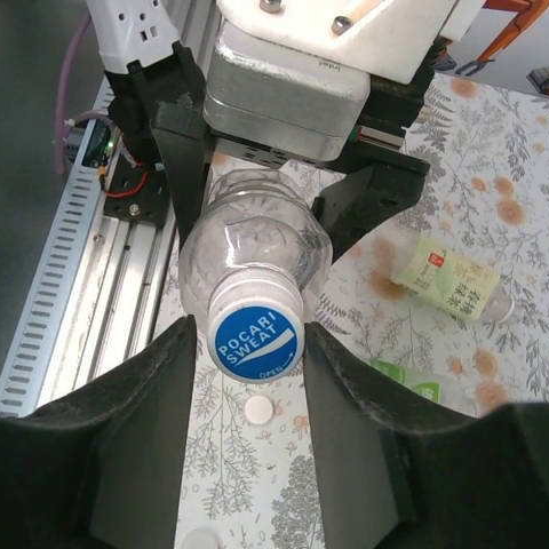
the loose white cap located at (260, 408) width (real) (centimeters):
3
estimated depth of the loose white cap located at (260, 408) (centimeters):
45
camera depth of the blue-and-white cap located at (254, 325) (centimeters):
13
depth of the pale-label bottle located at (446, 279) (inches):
19
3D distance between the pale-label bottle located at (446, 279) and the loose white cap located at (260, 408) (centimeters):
24
